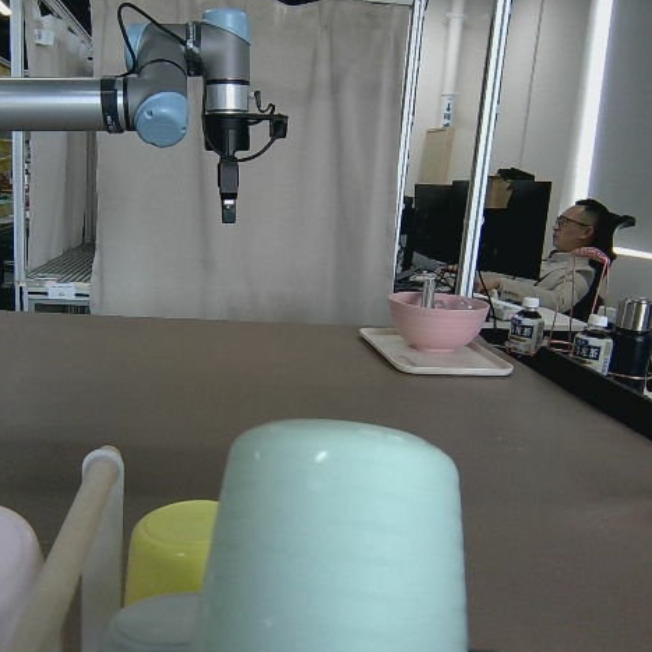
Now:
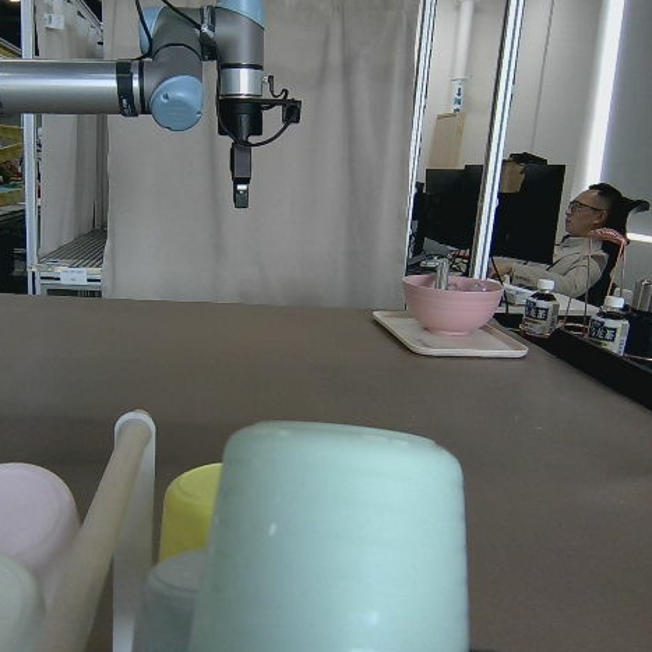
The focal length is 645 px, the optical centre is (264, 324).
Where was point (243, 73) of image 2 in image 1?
[229, 88]
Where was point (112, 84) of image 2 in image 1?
[96, 101]
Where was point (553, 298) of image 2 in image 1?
[538, 315]
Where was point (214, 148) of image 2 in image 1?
[202, 163]
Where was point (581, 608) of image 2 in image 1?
[559, 638]
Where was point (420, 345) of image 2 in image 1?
[406, 363]
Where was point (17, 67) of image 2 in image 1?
[1, 85]
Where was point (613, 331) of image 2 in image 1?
[597, 349]
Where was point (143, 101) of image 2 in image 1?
[127, 117]
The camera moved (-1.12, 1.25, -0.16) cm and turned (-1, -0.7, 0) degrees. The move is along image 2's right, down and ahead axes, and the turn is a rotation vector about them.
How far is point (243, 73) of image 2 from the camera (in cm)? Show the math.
In image 1: (229, 88)
Lens distortion: small
Without the rotation = (229, 88) rotated by (1, 0.7, 0) degrees = (237, 75)
Parallax in x = 237 - 243 = -6 px, too small to triangulate
Estimated depth: about 101.2 cm
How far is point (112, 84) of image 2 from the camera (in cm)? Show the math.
In image 1: (96, 101)
Lens distortion: small
Without the rotation = (96, 101) rotated by (1, 0.7, 0) degrees = (103, 89)
Parallax in x = 103 - 112 = -9 px, too small to triangulate
Estimated depth: about 95.6 cm
